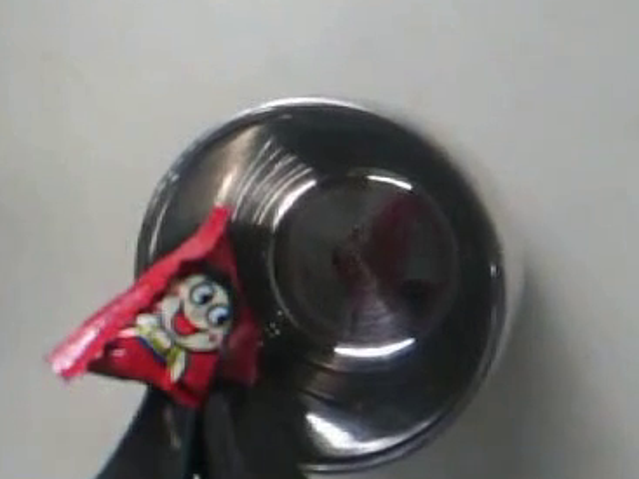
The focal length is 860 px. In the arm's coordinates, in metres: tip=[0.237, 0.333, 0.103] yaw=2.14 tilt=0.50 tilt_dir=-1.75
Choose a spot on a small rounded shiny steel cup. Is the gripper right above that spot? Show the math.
Small rounded shiny steel cup: pixel (380, 284)
Where the gripper would land: (335, 344)
Error right in the picture ≈ 0.011 m
Error up in the picture ≈ 0.015 m
Picture right, in the arm's axes = (cos(yaw), sin(yaw)) = (cos(2.14), sin(2.14)) = (-0.539, 0.842)
Picture up, in the arm's axes = (-sin(yaw), cos(yaw)) = (-0.842, -0.539)
Move = error right * picture right + error up * picture up = 0.011 * (-0.539, 0.842) + 0.015 * (-0.842, -0.539) = (-0.019, 0.001) m
Goal = tip + move = (0.237, 0.333) + (-0.019, 0.001) = (0.218, 0.334) m
Length of the move = sqrt((-0.019)^2 + 0.001^2) = 0.019 m
Lined up (within 0.02 m)? 0.019 < 0.02, so yes
